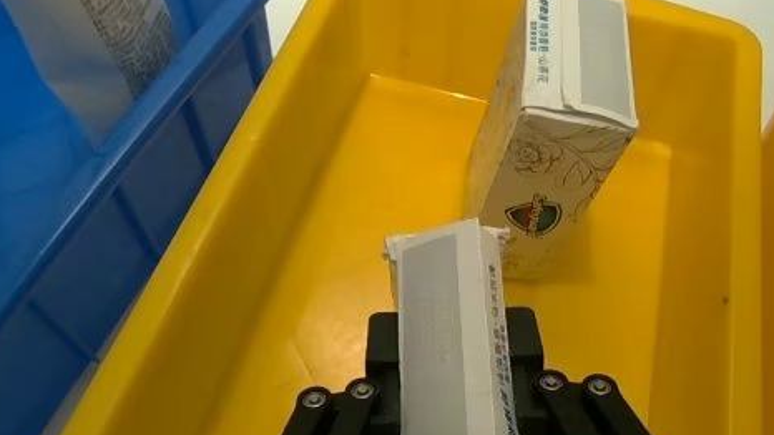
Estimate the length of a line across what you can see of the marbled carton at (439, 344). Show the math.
Physical span: about 2.5 cm
Endpoints: (399, 347), (508, 341)
Apparent span = sqrt((508 - 399)^2 + (347 - 341)^2) = 109 px
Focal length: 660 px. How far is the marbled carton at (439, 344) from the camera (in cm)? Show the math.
Depth = focal length * physical span / apparent span = 660 * 2.5 / 109 = 15.1 cm
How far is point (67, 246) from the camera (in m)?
0.198
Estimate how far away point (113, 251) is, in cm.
23.1
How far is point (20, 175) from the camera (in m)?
0.278
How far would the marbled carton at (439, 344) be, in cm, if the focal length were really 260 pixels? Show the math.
Depth = focal length * physical span / apparent span = 260 * 2.5 / 109 = 6.0 cm
